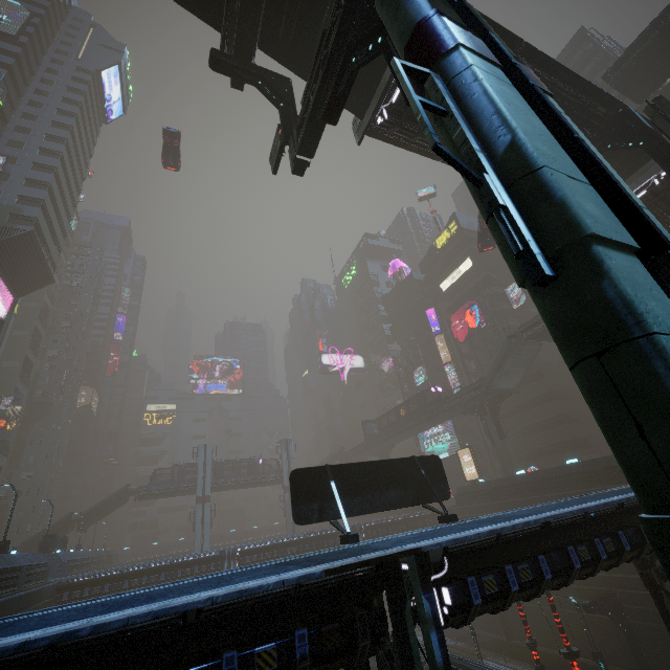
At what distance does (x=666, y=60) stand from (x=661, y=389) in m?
41.7

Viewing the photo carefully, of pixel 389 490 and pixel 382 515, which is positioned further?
pixel 382 515

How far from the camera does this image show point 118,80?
5878 centimetres

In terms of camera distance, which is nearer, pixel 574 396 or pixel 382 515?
pixel 574 396

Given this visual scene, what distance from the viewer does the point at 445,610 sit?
26.9 feet

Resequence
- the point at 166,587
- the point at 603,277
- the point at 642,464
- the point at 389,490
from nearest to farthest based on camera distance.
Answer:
the point at 642,464 → the point at 603,277 → the point at 166,587 → the point at 389,490

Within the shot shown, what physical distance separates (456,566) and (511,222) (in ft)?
28.5

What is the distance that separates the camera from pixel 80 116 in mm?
48625

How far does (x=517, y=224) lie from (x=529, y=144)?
1.03 m

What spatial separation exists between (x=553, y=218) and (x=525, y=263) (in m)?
0.51

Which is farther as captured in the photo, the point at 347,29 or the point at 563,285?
the point at 347,29

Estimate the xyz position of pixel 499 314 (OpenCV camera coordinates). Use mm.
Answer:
(24948, -3089, 50688)

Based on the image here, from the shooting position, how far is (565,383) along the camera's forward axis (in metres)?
44.4

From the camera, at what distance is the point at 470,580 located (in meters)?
8.34

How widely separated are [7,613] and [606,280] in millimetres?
29576

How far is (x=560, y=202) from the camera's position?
302 centimetres

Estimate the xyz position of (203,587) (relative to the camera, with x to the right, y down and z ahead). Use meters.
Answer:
(-2.81, 5.41, 7.17)

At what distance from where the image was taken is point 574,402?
4309 cm

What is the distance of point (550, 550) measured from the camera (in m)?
10.4

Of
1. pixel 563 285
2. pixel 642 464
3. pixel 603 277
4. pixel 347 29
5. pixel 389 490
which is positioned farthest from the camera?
pixel 389 490

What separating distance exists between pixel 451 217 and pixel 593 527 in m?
57.8

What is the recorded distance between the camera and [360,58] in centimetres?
884

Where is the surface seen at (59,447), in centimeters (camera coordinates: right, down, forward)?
(-5882, 2400, 7144)
